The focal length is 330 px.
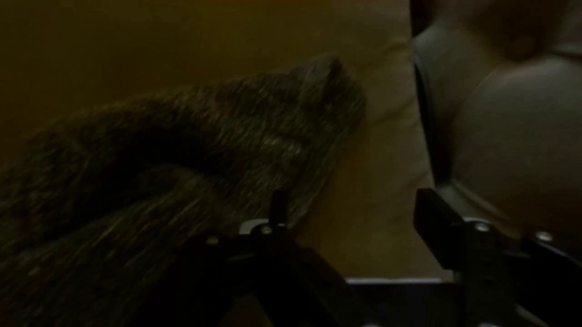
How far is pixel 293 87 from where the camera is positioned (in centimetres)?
20.1

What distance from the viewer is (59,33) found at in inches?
6.85

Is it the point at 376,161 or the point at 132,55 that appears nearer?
the point at 132,55

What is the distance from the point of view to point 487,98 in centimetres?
29.2

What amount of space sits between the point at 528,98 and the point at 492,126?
1.27 inches

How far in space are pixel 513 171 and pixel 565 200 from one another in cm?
4.0

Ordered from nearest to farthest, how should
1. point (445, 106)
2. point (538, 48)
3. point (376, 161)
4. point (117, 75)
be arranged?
point (117, 75), point (376, 161), point (538, 48), point (445, 106)

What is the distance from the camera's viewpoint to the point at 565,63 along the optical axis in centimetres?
24.9

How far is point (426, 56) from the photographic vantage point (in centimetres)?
35.1

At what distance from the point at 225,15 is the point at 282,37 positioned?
0.040 meters

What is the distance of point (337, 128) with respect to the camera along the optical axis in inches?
8.65

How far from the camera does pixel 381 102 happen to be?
0.839ft

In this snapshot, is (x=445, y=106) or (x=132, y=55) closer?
(x=132, y=55)

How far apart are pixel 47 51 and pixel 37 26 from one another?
0.013 m

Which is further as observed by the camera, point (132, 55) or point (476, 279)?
point (132, 55)

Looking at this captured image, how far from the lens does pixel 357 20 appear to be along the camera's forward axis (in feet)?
0.871

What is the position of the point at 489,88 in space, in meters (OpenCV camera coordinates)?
(0.173, -0.067, 0.294)

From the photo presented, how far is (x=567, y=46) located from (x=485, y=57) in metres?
0.064

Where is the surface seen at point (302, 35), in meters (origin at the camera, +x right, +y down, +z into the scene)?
(0.007, -0.093, 0.239)

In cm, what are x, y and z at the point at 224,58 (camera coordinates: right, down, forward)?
(-4.2, -6.7, 20.9)

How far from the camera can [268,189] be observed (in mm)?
179

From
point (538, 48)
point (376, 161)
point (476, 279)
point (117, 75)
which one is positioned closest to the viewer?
point (476, 279)

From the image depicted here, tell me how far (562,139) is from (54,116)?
0.319m
